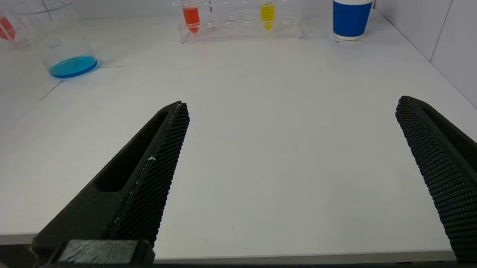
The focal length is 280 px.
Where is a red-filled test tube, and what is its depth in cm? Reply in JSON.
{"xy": [191, 12], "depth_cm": 51.6}
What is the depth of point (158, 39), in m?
0.557
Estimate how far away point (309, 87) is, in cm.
39.6
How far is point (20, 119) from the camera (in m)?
0.359
